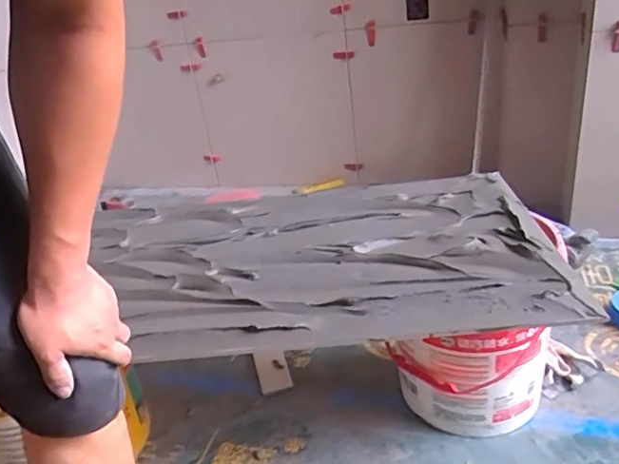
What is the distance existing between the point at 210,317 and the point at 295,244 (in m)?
0.231

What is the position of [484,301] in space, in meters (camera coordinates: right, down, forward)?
(0.243, 0.097, 0.729)

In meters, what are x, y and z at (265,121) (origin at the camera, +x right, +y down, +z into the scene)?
(-0.162, -0.413, 1.987)

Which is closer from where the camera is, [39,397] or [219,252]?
[39,397]

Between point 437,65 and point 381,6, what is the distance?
25.6 centimetres

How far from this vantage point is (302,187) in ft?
6.759

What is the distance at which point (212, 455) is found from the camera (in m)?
1.021

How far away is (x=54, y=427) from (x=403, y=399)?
2.276ft

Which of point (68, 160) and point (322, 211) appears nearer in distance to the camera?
point (68, 160)

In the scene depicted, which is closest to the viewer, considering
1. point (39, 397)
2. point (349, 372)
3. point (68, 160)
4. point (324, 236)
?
point (68, 160)

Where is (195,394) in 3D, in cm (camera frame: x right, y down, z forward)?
(-25.2, 35.9, 118.3)

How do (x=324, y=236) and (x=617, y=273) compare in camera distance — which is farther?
(x=617, y=273)

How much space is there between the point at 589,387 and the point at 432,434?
0.336 m

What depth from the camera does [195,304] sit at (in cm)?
81.8

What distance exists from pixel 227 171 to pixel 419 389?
135.7 cm

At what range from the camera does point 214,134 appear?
205.8cm

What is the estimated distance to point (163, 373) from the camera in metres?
1.220

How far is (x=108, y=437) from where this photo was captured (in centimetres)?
63.5

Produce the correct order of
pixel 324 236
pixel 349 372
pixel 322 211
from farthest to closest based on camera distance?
pixel 349 372
pixel 322 211
pixel 324 236

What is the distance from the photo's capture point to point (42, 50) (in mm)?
407

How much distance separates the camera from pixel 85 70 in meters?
0.418

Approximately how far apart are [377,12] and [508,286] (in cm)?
117.4

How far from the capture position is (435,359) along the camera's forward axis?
36.38 inches
